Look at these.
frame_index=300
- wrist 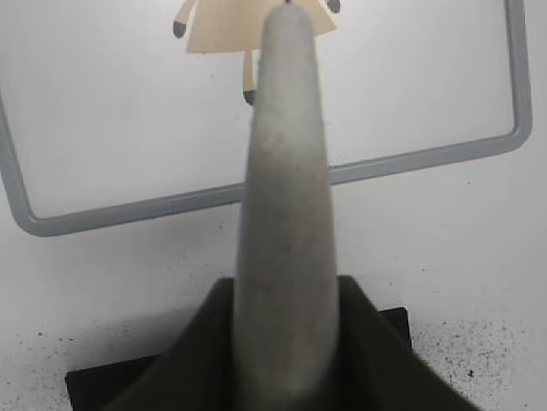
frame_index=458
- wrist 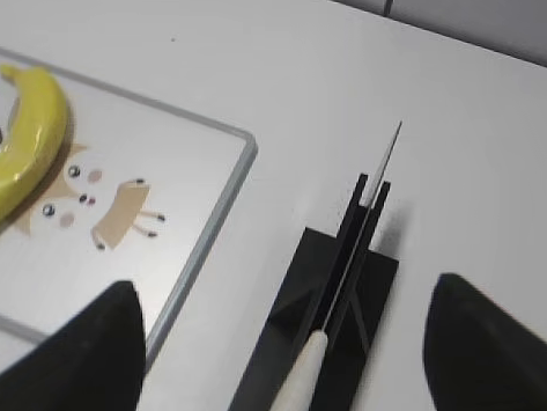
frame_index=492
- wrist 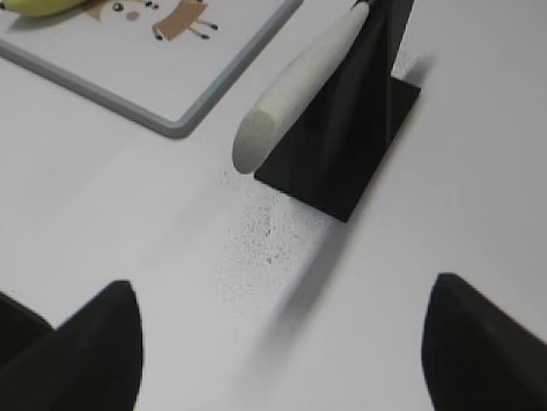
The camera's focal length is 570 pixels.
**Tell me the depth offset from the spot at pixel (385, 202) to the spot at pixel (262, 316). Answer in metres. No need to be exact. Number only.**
-0.06

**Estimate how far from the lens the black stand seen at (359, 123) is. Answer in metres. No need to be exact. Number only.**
0.43

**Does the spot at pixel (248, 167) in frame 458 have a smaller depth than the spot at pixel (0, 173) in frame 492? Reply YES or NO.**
NO.

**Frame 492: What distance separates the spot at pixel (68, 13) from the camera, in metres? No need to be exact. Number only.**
0.50

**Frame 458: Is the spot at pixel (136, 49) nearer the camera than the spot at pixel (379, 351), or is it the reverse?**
spot at pixel (379, 351)

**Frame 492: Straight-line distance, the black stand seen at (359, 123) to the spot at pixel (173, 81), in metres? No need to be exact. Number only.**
0.16

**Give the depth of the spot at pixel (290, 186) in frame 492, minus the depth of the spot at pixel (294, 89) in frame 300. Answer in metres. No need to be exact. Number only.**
0.30

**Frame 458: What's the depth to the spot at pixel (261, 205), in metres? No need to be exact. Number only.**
0.46

